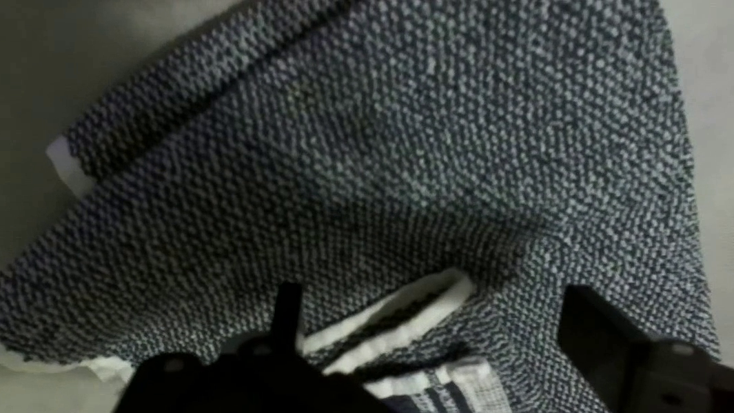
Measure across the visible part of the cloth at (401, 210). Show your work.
Physical size ≈ 20.8 cm
Endpoints: (72, 210), (695, 210)
Apparent size = 695 - 72 = 623 px
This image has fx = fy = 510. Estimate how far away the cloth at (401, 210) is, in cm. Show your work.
Distance from the camera = focal length · physical size / apparent size = 510 · 20.8 / 623 = 17.0 cm
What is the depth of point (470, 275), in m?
0.19
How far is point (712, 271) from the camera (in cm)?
23.7
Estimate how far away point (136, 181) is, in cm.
15.2
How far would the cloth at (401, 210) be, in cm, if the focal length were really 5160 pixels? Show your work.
Distance from the camera = focal length · physical size / apparent size = 5160 · 20.8 / 623 = 172.3 cm
